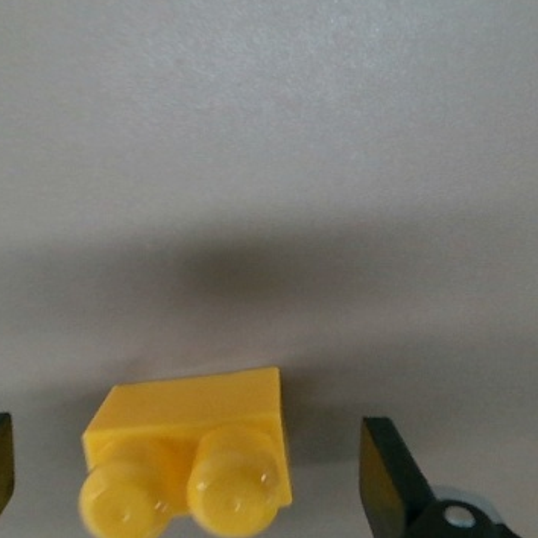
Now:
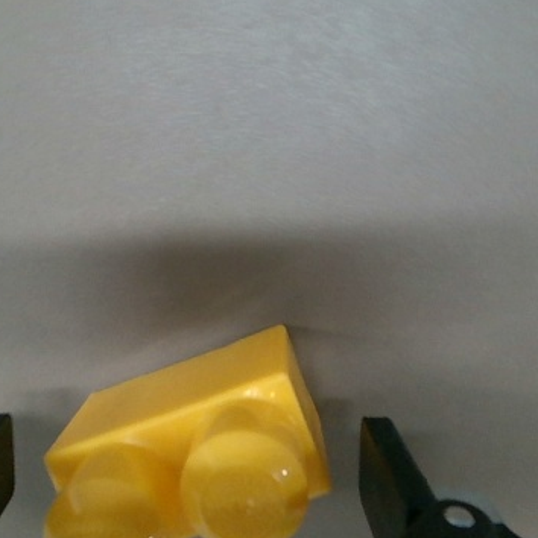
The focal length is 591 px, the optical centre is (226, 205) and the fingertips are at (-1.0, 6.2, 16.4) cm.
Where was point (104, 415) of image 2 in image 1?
[127, 409]
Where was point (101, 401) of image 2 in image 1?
[124, 395]
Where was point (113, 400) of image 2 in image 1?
[134, 396]
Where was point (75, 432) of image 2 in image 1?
[104, 418]
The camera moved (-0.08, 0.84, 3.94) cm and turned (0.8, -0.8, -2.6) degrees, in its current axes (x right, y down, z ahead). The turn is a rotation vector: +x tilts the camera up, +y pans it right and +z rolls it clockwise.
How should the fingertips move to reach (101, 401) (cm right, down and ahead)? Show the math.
Match in image 1: (124, 395)
Lens distortion: small
Corrected for the turn = (124, 395) rotated by (-0.8, 0.8, 2.6) degrees = (123, 399)
Parallax in x = 123 - 101 = 22 px
Pixels from centre = 123 - 226 = -103 px
Depth = (focal length · move right - pixels from centre · move ahead) / parallax = (591 · (-0.08) - (-103) · 3.94) / 22 = (-47.28 - (-405.82)) / 22 = 358.54 / 22 = 16.3 cm
Right of the camera = (x - centre x) · depth / focal length = (101 - 226) · 16.3 / 591 = -3.4 cm
Down from the camera = (y - centre y) · depth / focal length = (401 - 205) · 16.3 / 591 = 5.4 cm
Offset = (right, down, depth) - fingertips = (-3.4, 5.4, 16.3) - (-1.0, 6.2, 16.4) = (-2.4, -0.8, -0.1) cm
Between the fingers? maybe
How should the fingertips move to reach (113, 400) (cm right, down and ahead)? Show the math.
Match in image 1: (134, 396)
Lens distortion: small
Corrected for the turn = (134, 396) rotated by (-0.8, 0.8, 2.6) degrees = (133, 401)
Parallax in x = 133 - 113 = 20 px
Pixels from centre = 133 - 226 = -93 px
Depth = (focal length · move right - pixels from centre · move ahead) / parallax = (591 · (-0.08) - (-93) · 3.94) / 20 = (-47.28 - (-366.42)) / 20 = 319.14 / 20 = 16.0 cm
Right of the camera = (x - centre x) · depth / focal length = (113 - 226) · 16.0 / 591 = -3.1 cm
Down from the camera = (y - centre y) · depth / focal length = (400 - 205) · 16.0 / 591 = 5.3 cm
Offset = (right, down, depth) - fingertips = (-3.1, 5.3, 16.0) - (-1.0, 6.2, 16.4) = (-2.1, -0.9, -0.4) cm
Between the fingers? maybe
